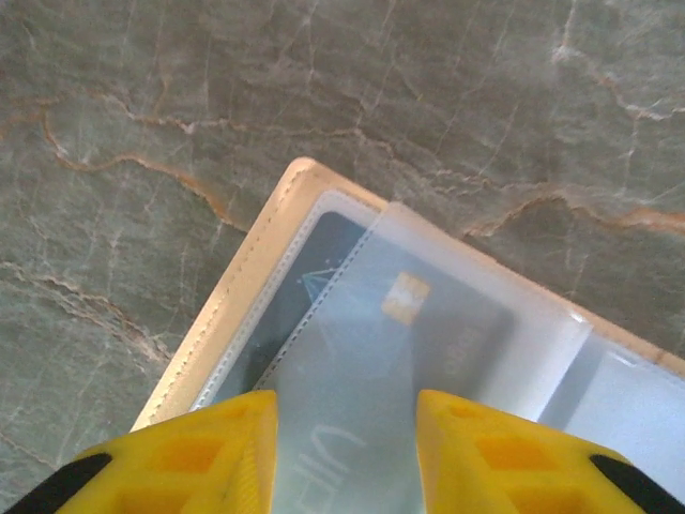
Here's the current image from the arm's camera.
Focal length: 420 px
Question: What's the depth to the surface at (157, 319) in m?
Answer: 0.113 m

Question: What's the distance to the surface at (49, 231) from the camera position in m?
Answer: 0.121 m

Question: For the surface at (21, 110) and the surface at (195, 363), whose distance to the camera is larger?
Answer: the surface at (21, 110)

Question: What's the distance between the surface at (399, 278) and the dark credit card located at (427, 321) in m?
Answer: 0.012 m

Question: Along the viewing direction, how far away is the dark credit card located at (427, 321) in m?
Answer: 0.100 m

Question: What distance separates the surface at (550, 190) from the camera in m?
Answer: 0.110 m

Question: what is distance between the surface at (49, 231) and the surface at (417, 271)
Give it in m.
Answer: 0.106 m

